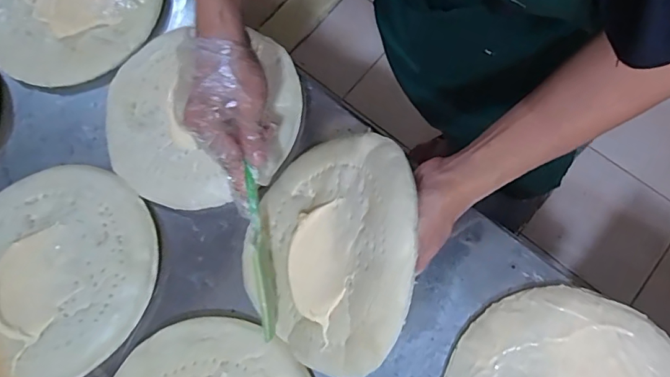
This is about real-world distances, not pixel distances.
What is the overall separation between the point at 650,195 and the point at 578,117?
1022 millimetres

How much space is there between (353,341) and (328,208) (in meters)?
0.110

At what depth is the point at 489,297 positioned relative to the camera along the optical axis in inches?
16.31

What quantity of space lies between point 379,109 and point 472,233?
90.8cm

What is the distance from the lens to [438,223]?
1.135ft

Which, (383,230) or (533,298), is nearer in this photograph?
(383,230)

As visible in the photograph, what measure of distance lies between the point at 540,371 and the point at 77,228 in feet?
1.449

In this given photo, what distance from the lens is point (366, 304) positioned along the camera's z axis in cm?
34.9

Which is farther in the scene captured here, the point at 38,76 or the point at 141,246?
the point at 38,76

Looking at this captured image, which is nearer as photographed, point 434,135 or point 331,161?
point 331,161

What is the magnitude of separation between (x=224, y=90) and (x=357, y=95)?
0.990 metres

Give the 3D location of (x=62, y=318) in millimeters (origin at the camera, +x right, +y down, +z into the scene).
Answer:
(-239, 114, 466)

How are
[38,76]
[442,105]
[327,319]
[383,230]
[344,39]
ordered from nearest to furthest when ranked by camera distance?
1. [383,230]
2. [327,319]
3. [38,76]
4. [442,105]
5. [344,39]

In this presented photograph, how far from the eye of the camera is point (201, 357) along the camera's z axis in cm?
44.4

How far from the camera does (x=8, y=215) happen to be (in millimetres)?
509

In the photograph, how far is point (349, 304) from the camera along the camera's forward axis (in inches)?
14.68

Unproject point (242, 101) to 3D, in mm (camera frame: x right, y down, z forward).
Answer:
(-72, -70, 383)

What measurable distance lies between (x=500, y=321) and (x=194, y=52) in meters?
0.335

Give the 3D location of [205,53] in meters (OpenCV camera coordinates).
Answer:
(-0.099, -0.106, 0.374)

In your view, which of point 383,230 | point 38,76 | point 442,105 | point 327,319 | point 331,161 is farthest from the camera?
point 442,105

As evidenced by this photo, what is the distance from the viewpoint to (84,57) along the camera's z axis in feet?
1.772

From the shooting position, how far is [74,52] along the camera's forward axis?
0.543 meters

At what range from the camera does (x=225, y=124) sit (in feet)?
1.308
